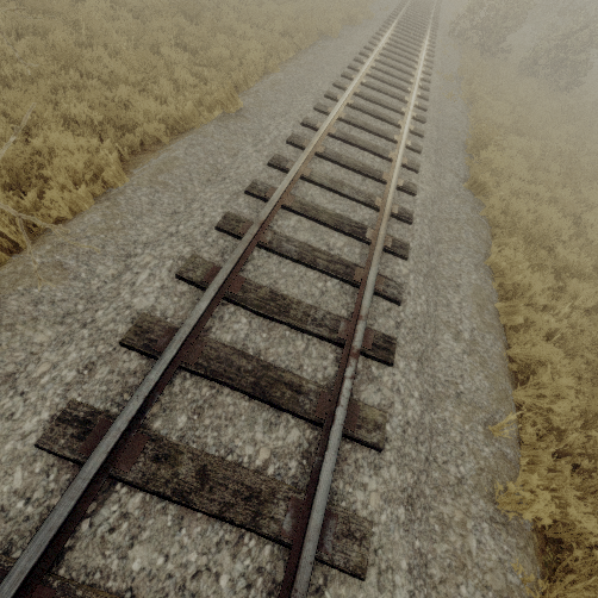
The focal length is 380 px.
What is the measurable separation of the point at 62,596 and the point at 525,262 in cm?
703

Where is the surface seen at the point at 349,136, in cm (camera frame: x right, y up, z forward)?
(101, 322, 778)

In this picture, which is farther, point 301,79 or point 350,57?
point 350,57

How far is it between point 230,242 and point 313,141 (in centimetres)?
308

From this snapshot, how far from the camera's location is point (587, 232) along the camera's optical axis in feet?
30.8

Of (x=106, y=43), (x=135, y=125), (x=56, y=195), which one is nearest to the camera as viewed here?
(x=56, y=195)

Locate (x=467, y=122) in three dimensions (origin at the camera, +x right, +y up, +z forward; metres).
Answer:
(5.05, 5.26, 11.69)

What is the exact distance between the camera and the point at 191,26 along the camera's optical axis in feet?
34.6

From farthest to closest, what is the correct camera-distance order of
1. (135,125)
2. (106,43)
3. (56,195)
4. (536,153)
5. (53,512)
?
1. (536,153)
2. (106,43)
3. (135,125)
4. (56,195)
5. (53,512)

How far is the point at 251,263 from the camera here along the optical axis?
454cm

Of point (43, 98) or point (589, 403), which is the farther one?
point (43, 98)

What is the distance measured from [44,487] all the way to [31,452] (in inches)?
11.0

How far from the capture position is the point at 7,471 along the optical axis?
2.50 metres

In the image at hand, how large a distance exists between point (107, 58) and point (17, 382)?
7.32 m

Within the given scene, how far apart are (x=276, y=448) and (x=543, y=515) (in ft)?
7.62

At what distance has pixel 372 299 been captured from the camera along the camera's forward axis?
15.4 feet

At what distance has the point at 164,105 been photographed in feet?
23.3

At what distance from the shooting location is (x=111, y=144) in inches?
236

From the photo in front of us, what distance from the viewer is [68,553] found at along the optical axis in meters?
2.29

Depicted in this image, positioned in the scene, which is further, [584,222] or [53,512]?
[584,222]

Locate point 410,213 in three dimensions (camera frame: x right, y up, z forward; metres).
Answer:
(1.82, 1.38, 6.32)

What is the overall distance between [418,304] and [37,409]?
4.16 metres

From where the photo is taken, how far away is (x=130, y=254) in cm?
432
